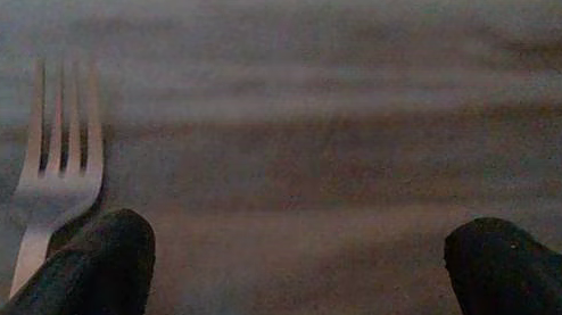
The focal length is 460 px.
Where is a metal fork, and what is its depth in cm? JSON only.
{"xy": [62, 190], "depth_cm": 12.5}
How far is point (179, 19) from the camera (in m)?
0.184
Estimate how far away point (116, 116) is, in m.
0.145
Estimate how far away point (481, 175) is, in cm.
14.6
